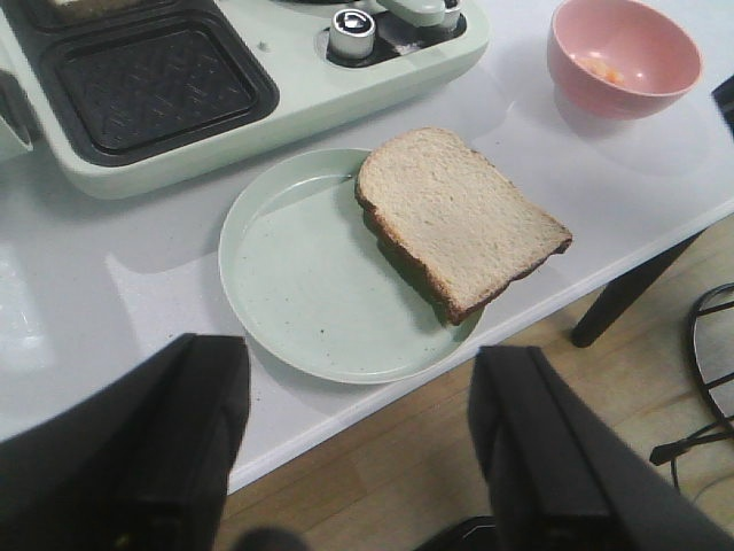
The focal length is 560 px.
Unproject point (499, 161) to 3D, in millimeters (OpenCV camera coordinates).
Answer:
(111, -75, 475)

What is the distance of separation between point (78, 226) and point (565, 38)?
441 mm

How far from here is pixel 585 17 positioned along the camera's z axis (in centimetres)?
52.8

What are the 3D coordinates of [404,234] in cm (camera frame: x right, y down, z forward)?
(2.4, -1.0, 37.7)

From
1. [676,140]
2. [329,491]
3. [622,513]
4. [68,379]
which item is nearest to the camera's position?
[622,513]

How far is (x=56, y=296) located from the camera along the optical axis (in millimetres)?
353

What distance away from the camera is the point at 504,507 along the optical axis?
8.9 cm

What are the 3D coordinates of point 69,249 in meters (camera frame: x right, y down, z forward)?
(-0.195, 0.000, 0.371)

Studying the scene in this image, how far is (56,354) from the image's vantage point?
0.34 metres

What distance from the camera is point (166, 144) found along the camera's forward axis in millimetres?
354

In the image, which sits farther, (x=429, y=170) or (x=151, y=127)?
(x=429, y=170)

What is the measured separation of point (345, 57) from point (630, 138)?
27.4 cm

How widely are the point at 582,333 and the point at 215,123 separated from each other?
112.3 cm

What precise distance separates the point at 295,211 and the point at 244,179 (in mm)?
48

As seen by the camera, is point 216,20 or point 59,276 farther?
point 216,20

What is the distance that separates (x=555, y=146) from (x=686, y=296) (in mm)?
1180

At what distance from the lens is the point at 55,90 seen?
365 millimetres

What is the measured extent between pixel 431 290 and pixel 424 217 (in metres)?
0.05

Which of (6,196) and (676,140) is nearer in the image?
(6,196)

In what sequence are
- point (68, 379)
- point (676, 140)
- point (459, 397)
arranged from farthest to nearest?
point (459, 397) → point (676, 140) → point (68, 379)

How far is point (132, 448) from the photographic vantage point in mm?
80

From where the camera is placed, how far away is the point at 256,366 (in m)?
0.35

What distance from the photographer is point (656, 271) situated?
99.9 centimetres
